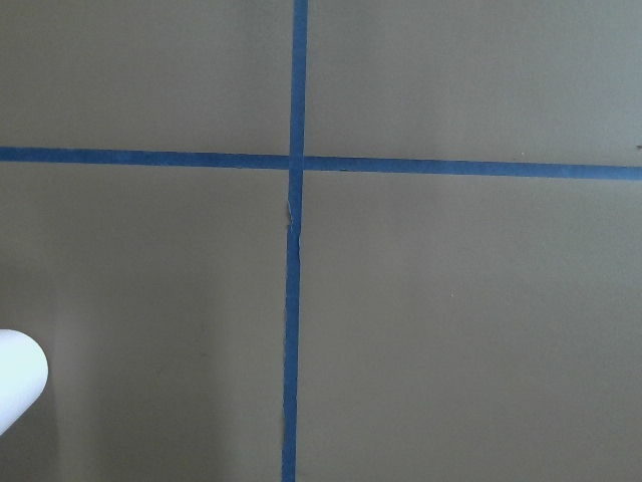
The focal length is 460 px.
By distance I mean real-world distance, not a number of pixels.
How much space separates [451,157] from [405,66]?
0.074m

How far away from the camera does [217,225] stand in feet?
1.080

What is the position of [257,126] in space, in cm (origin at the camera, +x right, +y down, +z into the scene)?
(-4.6, -8.1, 33.0)

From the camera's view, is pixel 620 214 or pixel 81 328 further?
pixel 620 214

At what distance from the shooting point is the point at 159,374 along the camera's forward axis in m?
0.328

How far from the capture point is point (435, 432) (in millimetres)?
344

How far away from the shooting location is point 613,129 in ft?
1.149

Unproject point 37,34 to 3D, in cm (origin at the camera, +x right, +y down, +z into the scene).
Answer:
(-19.6, -14.1, 31.7)

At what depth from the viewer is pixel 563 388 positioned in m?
0.351

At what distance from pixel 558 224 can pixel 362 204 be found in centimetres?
14.9

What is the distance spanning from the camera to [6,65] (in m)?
0.316

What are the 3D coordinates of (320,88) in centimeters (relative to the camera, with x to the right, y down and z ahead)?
(-0.1, -10.8, 33.2)

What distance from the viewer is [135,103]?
323 millimetres

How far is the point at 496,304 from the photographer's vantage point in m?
0.346

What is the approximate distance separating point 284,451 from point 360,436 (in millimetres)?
56

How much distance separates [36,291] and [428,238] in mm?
280

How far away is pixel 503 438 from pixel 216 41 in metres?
0.357

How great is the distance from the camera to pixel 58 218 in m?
0.321

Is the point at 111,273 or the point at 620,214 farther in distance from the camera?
the point at 620,214

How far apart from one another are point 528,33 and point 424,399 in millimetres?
281

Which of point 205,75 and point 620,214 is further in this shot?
point 620,214
